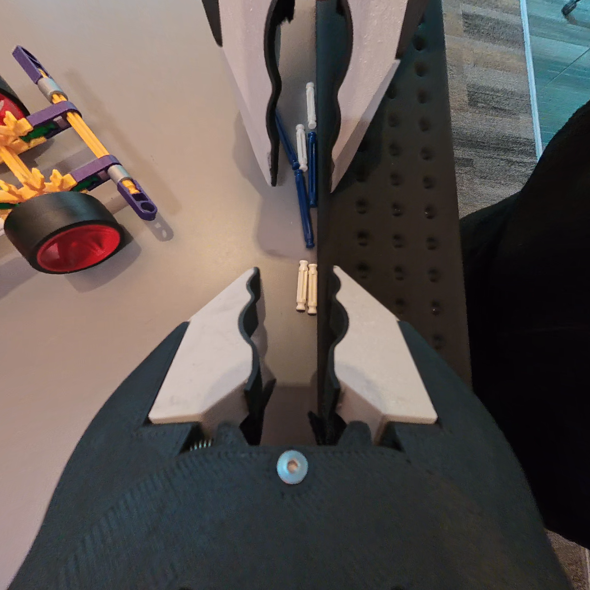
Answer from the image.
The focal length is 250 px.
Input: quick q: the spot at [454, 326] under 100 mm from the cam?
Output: No
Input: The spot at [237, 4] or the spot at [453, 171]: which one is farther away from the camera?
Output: It would be the spot at [453, 171].
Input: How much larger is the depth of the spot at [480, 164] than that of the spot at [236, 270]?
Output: 1231 mm behind.
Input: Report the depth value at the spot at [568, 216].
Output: It's roughly 158 mm from the lens.
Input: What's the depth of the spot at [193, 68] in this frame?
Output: About 175 mm.
